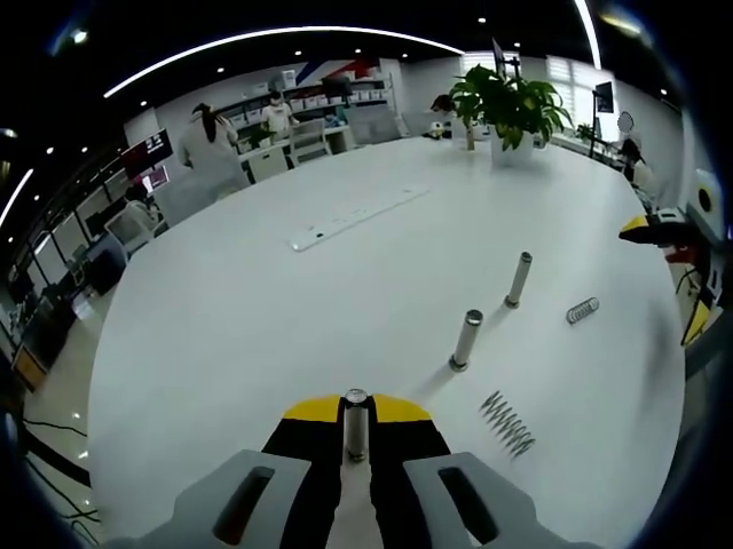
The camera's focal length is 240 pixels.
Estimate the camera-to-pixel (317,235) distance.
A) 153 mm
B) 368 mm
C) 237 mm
B

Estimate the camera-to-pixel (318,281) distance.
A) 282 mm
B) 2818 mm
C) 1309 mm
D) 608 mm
A

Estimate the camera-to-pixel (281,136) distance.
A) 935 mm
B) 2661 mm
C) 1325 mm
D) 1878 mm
B

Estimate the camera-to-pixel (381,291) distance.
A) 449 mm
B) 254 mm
B

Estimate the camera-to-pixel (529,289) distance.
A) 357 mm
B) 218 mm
B

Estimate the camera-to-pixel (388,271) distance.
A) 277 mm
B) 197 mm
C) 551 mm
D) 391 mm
A

